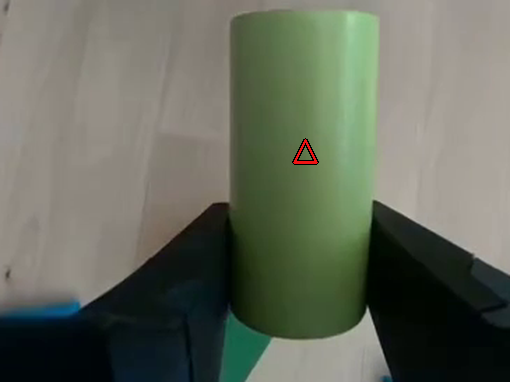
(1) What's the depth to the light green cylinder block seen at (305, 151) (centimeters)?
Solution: By my estimate, the light green cylinder block seen at (305, 151) is 8.1 cm from the camera.
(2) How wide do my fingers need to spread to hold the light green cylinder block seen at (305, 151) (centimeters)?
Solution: The light green cylinder block seen at (305, 151) is roughly 2.8 cm across.
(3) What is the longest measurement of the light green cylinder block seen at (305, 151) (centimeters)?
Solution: The maximum extent of the light green cylinder block seen at (305, 151) is roughly 6.0 cm.
